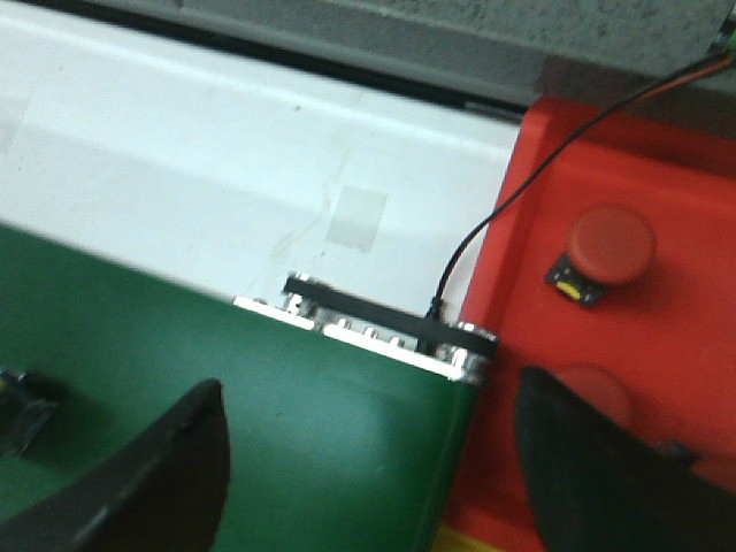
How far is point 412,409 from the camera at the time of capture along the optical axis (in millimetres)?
257

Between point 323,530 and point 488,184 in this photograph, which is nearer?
point 323,530

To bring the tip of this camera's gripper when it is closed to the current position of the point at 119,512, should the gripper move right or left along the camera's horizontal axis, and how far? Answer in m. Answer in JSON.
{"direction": "left", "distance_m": 0.033}

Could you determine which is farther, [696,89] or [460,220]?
[460,220]

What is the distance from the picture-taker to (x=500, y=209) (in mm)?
307

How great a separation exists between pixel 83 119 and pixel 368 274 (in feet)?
0.77

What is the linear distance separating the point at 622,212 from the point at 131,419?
252 mm

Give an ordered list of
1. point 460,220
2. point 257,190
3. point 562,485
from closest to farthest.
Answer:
1. point 562,485
2. point 460,220
3. point 257,190

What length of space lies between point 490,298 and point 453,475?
93mm

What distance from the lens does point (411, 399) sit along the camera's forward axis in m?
0.26

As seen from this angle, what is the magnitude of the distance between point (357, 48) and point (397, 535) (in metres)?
0.25

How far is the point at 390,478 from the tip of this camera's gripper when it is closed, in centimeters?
15.1

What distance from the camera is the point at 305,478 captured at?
25.9 cm

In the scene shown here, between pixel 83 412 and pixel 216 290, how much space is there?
0.10 m

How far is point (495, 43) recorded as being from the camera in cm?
26.9

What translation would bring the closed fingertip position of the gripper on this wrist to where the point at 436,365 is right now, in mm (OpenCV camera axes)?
(30, 15, 144)

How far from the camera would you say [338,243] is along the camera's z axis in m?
0.35

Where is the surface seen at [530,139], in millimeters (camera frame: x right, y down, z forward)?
(94, -69, 321)

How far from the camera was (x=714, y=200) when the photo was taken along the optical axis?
12.77 inches

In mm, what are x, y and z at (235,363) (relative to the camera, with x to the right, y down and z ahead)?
(-63, 49, 275)

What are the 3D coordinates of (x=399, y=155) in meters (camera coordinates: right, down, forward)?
(0.023, -0.068, 0.361)

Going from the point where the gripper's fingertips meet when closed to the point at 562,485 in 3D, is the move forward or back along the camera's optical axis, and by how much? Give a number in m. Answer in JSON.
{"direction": "back", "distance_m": 0.026}

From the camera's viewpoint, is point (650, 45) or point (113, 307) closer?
point (650, 45)

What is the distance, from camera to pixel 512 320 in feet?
1.06

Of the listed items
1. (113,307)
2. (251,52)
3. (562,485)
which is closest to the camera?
(562,485)

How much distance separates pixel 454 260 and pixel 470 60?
0.11 m

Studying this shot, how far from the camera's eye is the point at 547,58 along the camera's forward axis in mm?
266
